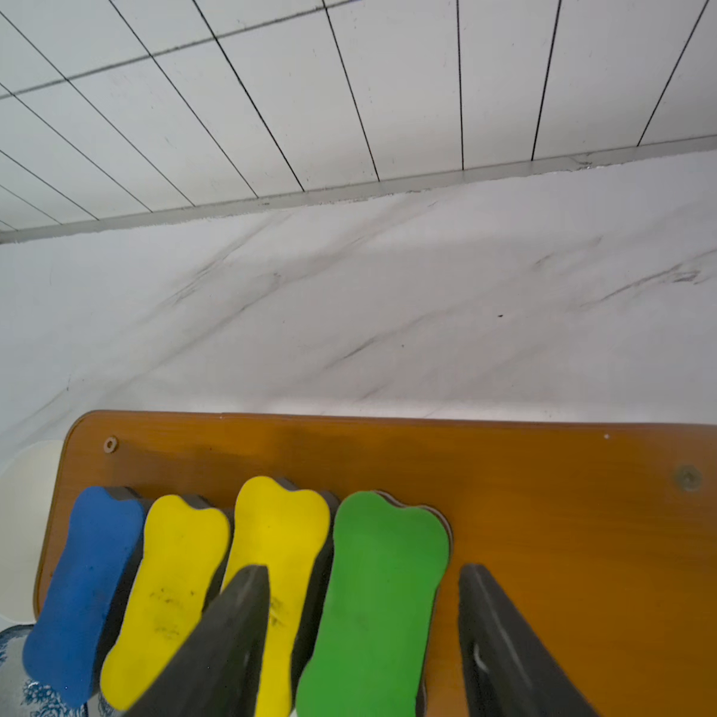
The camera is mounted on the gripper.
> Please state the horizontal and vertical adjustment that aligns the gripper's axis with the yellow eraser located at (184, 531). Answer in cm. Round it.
7 cm left and 4 cm down
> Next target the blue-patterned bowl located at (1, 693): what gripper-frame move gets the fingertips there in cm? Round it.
27 cm left, 26 cm down and 10 cm forward
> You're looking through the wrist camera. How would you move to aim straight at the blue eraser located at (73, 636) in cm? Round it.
11 cm left and 7 cm down
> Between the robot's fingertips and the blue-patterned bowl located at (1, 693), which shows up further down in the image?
the blue-patterned bowl located at (1, 693)
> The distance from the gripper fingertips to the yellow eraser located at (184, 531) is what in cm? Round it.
roughly 9 cm
